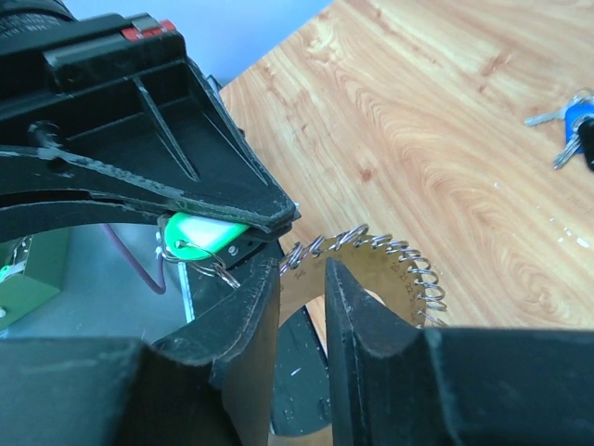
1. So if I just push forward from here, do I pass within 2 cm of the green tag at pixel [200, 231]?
no
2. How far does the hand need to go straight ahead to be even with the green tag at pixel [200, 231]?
0.9 cm or so.
